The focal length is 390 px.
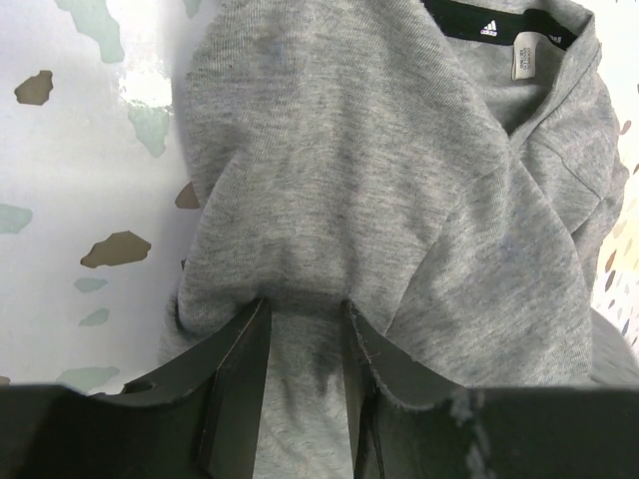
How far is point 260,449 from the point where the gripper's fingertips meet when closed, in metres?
0.063

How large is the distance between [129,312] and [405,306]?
10.1cm

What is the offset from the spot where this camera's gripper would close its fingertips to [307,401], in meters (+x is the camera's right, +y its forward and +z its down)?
(0.000, 0.011, 0.041)

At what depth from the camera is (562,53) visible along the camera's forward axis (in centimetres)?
18.4

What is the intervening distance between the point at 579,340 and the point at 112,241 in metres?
0.169

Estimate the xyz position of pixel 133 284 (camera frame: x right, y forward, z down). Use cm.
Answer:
(-6.2, 12.4, 1.4)

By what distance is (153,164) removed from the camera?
117 mm

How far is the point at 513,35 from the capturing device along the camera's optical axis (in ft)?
0.528

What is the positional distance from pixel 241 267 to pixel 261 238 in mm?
12

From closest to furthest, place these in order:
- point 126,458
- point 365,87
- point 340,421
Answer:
point 126,458 < point 365,87 < point 340,421

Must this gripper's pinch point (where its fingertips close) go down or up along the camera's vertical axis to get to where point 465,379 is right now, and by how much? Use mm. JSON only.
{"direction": "down", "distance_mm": 31}

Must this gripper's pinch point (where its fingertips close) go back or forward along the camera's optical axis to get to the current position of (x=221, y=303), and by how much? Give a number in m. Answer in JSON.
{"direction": "back", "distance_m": 0.020}

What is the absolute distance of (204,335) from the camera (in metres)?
0.129

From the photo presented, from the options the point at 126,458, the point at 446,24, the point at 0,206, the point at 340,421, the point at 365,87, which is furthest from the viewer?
the point at 340,421

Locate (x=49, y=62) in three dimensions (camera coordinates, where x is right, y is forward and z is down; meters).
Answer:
(-0.070, 0.097, -0.045)

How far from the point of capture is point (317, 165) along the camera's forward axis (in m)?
0.126

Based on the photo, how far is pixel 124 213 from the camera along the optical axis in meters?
0.116

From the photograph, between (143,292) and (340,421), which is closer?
(143,292)

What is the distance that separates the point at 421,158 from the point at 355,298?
56mm

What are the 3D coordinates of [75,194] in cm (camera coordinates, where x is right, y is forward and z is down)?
(-7.0, 10.8, -1.4)

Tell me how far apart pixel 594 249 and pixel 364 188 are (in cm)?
22.1

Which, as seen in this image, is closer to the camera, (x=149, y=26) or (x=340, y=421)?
(x=149, y=26)

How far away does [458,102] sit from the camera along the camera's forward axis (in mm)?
130

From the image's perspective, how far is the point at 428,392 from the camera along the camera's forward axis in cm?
6.7

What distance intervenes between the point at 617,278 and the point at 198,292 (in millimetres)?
374

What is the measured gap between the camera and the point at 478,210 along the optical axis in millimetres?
150
